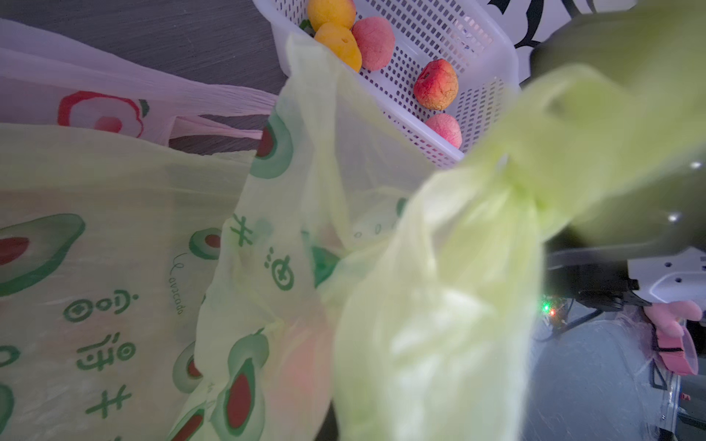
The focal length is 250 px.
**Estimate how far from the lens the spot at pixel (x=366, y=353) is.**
2.8 in.

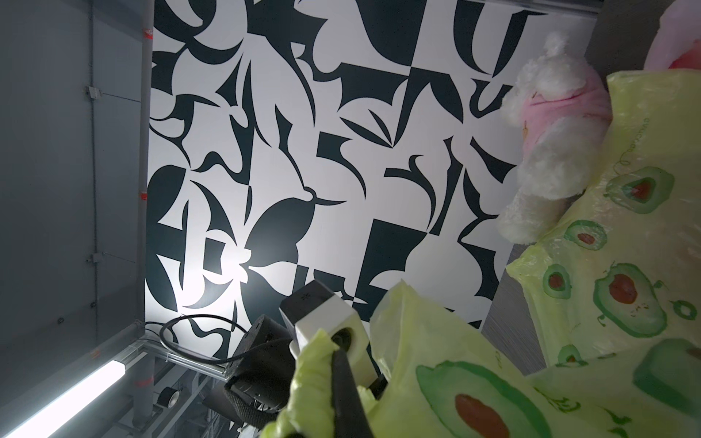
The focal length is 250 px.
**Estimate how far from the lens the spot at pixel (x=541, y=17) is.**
19.1 in.

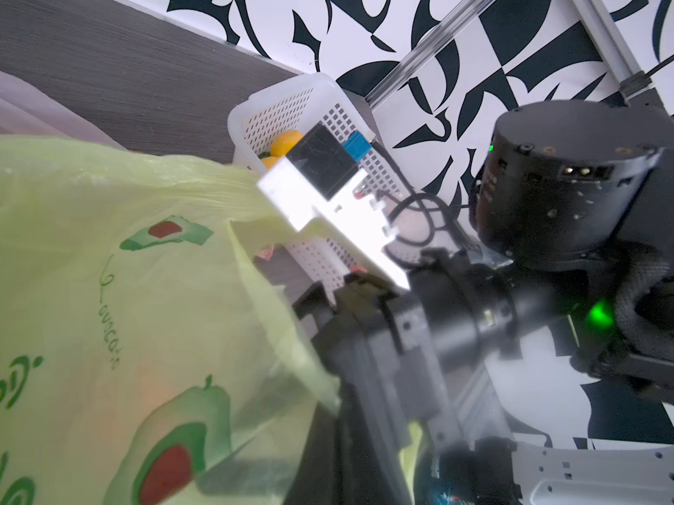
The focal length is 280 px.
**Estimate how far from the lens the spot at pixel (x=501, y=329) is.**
5.9 in.

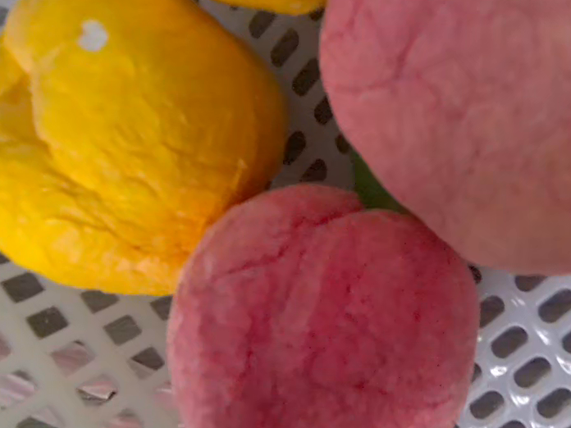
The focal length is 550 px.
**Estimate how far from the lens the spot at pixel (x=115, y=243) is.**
4.7 in.

